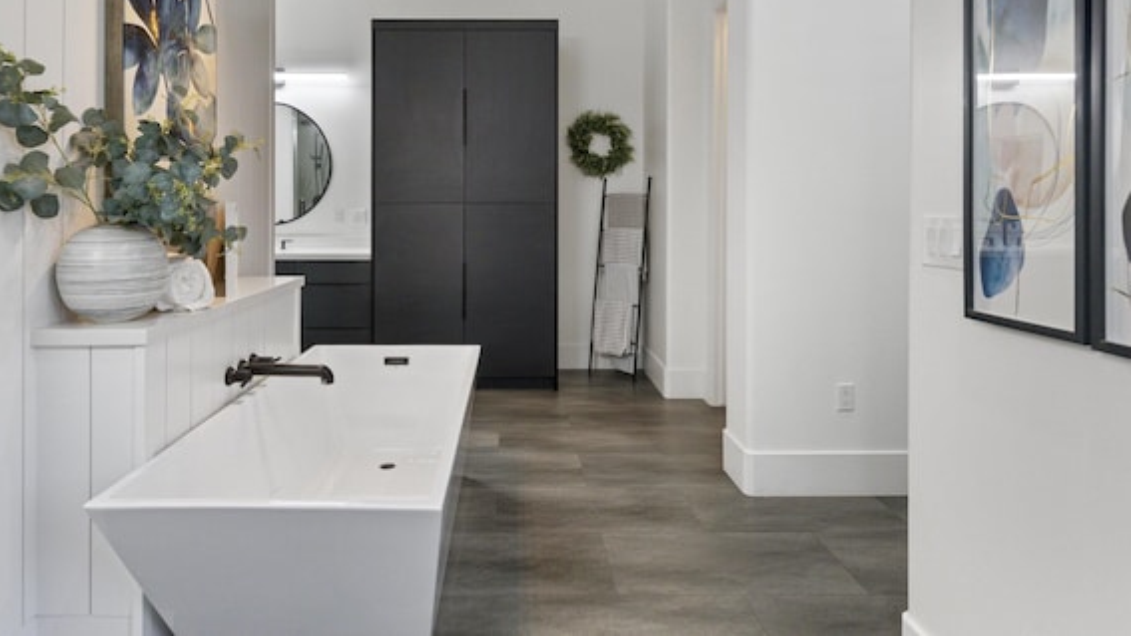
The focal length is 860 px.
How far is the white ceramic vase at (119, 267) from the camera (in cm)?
189.2
